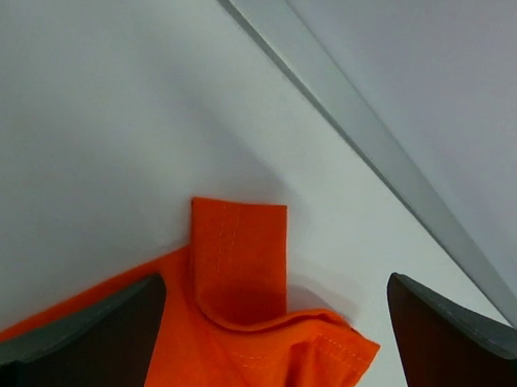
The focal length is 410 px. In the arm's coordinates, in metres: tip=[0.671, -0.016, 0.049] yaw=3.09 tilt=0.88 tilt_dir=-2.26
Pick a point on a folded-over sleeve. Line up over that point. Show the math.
Folded-over sleeve: pixel (240, 260)
Spot straight below the gripper: (237, 266)
Gap right in the picture ~ 0.002 m
Gap up in the picture ~ 0.002 m
Picture right, in the arm's axes = (cos(yaw), sin(yaw)) = (cos(3.09), sin(3.09)) = (-0.999, 0.052)
Picture up, in the arm's axes = (-sin(yaw), cos(yaw)) = (-0.052, -0.999)
Move = gap right * picture right + gap up * picture up = 0.002 * (-0.999, 0.052) + 0.002 * (-0.052, -0.999) = (-0.002, -0.002) m
Goal = tip + move = (0.671, -0.016) + (-0.002, -0.002) = (0.669, -0.018) m
Length of the move = sqrt((-0.002)**2 + (-0.002)**2) = 0.003 m
Lined up before the move (within 0.02 m)? 0.003 < 0.02, so yes
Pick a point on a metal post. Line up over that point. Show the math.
Metal post: pixel (379, 137)
Spot straight below the gripper: (237, 266)
Gap right in the picture ~ 0.109 m
Gap up in the picture ~ 0.054 m
Picture right, in the arm's axes = (cos(yaw), sin(yaw)) = (cos(3.09), sin(3.09)) = (-0.999, 0.052)
Picture up, in the arm's axes = (-sin(yaw), cos(yaw)) = (-0.052, -0.999)
Move = gap right * picture right + gap up * picture up = 0.109 * (-0.999, 0.052) + 0.054 * (-0.052, -0.999) = (-0.112, -0.048) m
Goal = tip + move = (0.671, -0.016) + (-0.112, -0.048) = (0.559, -0.064) m
Length of the move = sqrt((-0.112)**2 + (-0.048)**2) = 0.122 m
Lined up before the move (within 0.02 m)? 0.122 >= 0.02, so no
